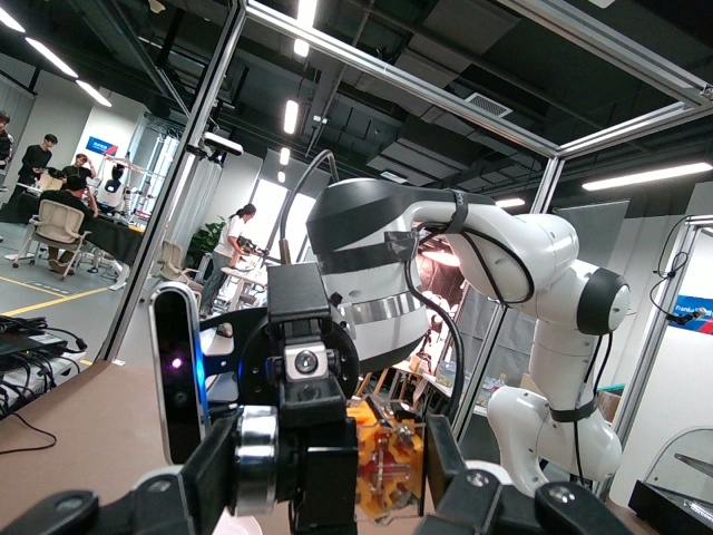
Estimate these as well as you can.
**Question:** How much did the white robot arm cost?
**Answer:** The photo doesn't show what the robot arm cost, so I can't tell.

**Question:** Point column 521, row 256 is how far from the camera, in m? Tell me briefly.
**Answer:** Approximately 0.564 m.

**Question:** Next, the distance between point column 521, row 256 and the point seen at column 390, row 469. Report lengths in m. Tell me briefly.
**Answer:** 0.474 m or so.

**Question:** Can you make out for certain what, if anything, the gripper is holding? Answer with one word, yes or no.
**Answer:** No

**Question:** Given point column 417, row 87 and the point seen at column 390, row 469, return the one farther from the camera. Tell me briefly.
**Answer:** My answer is point column 417, row 87.

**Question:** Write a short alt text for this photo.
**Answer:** A white robot arm stands behind a black gripper in a metal-framed workspace, with people at tables in the background.

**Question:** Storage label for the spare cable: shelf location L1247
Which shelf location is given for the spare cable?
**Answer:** The spare cable's shelf location is L1247.

